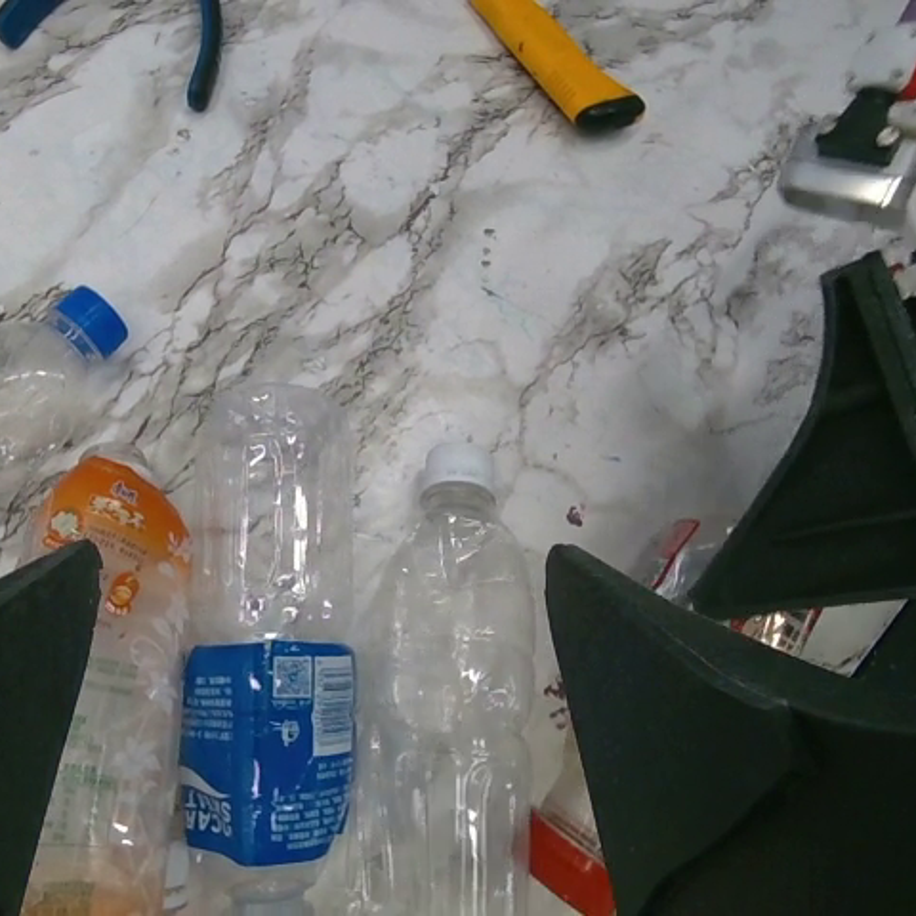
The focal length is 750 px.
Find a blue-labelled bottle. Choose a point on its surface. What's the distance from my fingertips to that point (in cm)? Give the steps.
Where the fingertips would meet: pixel (321, 562), depth ≈ 14.9 cm
Blue-labelled bottle: pixel (270, 678), depth ≈ 25.0 cm
Forward = object depth - fingertip depth = 25.0 - 14.9 = 10.1 cm
Right of the fingertips ≈ -2.2 cm
Down from the fingertips ≈ 5.2 cm
Total distance = √(forward² + right² + down²) = √(10.1² + (-2.2)² + 5.2²) = 11.6 cm
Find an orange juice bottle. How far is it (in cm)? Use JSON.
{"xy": [102, 859], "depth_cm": 22.4}
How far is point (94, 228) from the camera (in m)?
0.363
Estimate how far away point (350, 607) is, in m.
0.318
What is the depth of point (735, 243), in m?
0.409
